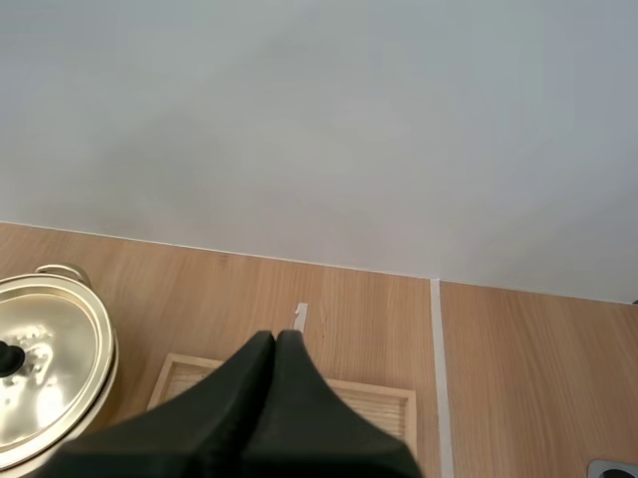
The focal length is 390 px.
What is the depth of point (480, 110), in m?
0.299
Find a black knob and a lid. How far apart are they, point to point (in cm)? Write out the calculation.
Black knob: at (12, 356), depth ~ 32.4 cm
Lid: at (56, 333), depth ~ 35.7 cm
Difference across the image ~ 1.8 cm
Depth difference = 35.7 - 32.4 = 3.3 cm
Straight-line distance = sqrt(difference across the image**2 + depth difference**2) = sqrt(1.8**2 + 3.3**2) = 3.8 cm
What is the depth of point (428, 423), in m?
0.396
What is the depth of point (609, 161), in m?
0.324
